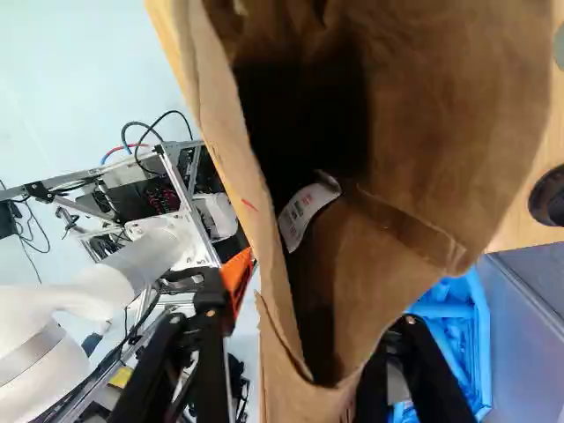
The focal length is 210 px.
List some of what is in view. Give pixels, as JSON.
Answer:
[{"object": "bag", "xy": [415, 115]}]

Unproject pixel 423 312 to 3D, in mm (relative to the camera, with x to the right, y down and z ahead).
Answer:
(554, 385, 873)

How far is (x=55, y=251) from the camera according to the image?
5.266ft

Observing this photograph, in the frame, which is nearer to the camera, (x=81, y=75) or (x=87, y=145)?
(x=81, y=75)

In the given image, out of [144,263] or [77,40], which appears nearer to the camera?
[144,263]

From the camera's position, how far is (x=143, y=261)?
1.704 feet

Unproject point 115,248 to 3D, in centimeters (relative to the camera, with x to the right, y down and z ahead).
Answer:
(-66.6, 10.7, 79.1)

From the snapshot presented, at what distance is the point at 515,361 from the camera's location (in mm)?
760

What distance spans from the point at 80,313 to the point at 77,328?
2159 mm

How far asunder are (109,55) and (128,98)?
19.2 cm

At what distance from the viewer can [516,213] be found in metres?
0.301

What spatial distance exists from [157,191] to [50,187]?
32.7 cm

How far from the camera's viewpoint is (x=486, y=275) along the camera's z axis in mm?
801

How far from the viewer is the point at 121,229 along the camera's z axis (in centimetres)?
69.4

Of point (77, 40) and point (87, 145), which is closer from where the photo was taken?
point (77, 40)

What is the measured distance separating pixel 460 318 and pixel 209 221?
3.830 ft

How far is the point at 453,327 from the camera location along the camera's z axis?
97.0 cm

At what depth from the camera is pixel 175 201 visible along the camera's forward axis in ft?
2.862
